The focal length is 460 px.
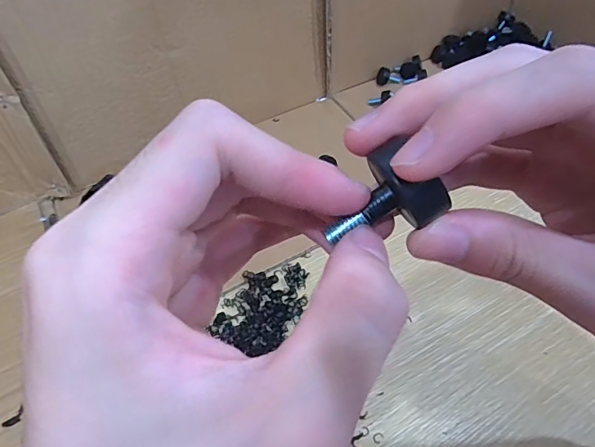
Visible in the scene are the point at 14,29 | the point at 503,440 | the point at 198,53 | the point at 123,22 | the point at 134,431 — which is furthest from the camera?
the point at 198,53

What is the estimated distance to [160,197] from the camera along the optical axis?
9.3cm

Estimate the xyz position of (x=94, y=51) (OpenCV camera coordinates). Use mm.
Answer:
(-213, -181, 488)

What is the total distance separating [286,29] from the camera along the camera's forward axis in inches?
22.42

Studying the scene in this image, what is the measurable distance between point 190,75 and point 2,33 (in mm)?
189

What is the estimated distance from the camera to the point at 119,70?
1.683 feet

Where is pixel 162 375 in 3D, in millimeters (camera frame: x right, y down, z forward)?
(-26, 29, 92)

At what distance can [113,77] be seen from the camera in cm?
51.3

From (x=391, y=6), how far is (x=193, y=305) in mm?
626

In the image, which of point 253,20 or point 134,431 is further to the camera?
point 253,20

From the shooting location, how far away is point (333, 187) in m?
0.112

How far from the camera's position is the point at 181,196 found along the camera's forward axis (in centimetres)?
9.6

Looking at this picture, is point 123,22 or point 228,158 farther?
point 123,22

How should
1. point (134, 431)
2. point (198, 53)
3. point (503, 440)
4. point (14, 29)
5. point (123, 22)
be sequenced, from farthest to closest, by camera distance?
point (198, 53)
point (123, 22)
point (14, 29)
point (503, 440)
point (134, 431)

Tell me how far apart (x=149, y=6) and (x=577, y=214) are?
0.477 meters

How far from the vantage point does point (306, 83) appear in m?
0.643

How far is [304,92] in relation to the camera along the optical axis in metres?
0.646

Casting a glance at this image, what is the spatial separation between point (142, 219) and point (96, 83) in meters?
0.483

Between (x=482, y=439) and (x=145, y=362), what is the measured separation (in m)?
0.362

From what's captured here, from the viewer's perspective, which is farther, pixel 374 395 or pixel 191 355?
pixel 374 395

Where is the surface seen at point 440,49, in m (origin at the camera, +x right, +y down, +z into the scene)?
(0.228, -0.276, 0.704)

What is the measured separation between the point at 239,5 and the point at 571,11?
50.6 centimetres

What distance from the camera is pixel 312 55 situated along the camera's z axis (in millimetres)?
620
